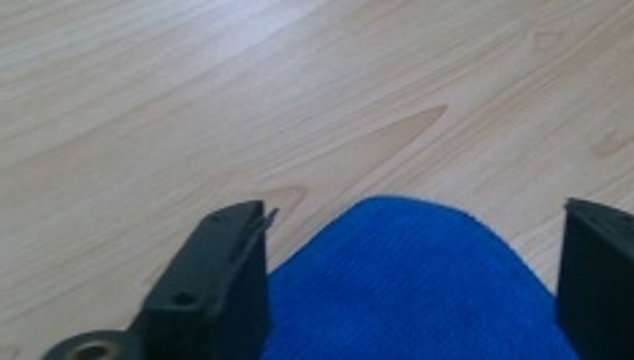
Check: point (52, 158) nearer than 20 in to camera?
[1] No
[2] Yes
2
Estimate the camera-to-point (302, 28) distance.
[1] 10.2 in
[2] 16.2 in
1
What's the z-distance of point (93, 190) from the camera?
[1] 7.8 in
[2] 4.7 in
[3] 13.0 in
1
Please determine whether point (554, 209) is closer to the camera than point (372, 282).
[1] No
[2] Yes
1
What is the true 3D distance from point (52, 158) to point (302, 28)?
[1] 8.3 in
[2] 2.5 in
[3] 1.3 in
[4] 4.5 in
4
